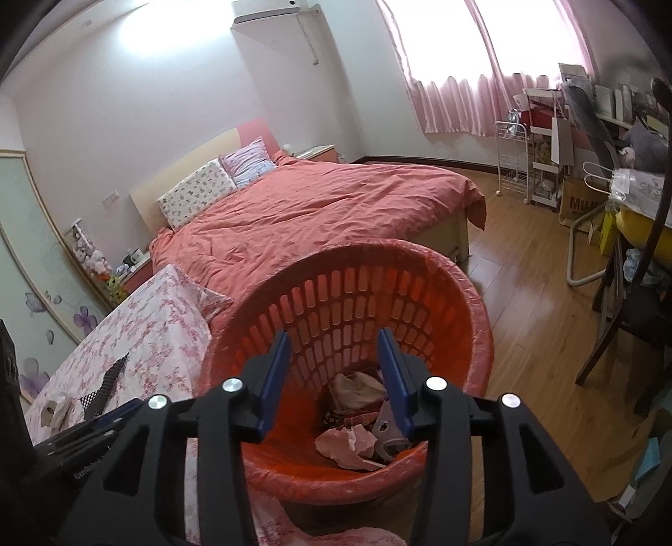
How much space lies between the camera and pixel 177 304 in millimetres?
367

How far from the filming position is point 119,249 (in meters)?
1.87

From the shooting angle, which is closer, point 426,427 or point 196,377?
point 426,427

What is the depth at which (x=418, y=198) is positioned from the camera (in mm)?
901

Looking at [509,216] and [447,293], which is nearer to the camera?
[447,293]

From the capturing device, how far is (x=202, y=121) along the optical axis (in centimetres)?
194.9

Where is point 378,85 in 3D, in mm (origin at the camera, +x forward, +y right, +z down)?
(2219, 478, -2044)

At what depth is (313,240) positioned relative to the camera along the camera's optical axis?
0.87 m

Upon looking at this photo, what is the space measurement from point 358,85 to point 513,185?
2050 millimetres

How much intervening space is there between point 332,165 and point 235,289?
1.24 m

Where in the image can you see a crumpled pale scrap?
(54, 412)

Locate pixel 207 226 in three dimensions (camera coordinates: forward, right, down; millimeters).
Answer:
(1609, -871, -330)

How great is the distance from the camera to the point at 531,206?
4.525ft

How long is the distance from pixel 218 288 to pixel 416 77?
2.44 m

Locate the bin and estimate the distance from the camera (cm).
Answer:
(454, 273), 22.0 cm

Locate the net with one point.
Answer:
(106,382)

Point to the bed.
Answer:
(315, 210)

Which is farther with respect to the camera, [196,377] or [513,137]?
[513,137]

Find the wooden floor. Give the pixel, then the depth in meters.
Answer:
(525, 294), 0.949 meters

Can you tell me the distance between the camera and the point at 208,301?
2.132ft

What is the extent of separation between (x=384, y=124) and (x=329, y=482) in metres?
3.09

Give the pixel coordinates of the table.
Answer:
(160, 336)

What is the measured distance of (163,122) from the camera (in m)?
1.73
